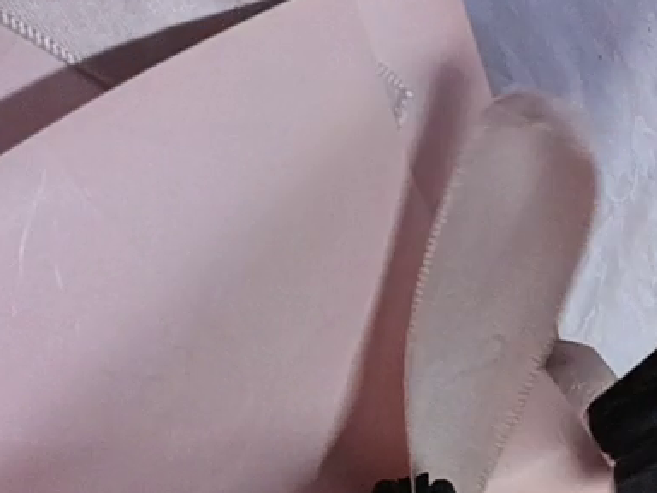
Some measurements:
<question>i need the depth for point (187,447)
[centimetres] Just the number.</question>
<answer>7.5</answer>
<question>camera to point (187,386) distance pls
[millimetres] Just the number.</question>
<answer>76</answer>
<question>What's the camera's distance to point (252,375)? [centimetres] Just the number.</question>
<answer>8.3</answer>
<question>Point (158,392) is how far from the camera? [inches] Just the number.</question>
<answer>2.9</answer>
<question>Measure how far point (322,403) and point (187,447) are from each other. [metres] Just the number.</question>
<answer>0.023</answer>
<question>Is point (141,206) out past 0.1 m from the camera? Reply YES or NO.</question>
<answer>NO</answer>
